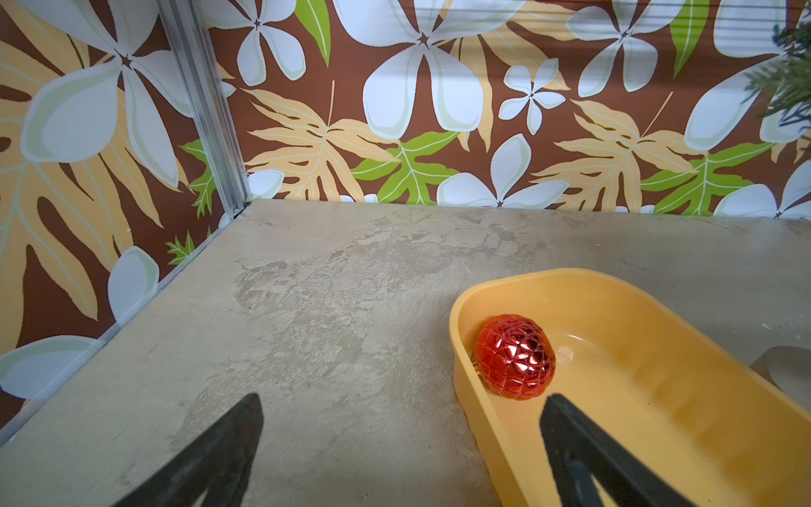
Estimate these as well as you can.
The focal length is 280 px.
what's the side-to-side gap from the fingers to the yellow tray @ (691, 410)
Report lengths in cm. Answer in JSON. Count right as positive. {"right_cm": 19.8}
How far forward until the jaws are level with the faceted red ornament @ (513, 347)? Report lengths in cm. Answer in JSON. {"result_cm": 8.3}
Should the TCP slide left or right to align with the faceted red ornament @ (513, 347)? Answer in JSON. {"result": "right"}
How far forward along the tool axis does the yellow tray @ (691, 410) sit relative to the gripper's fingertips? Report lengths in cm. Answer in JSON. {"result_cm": 6.5}
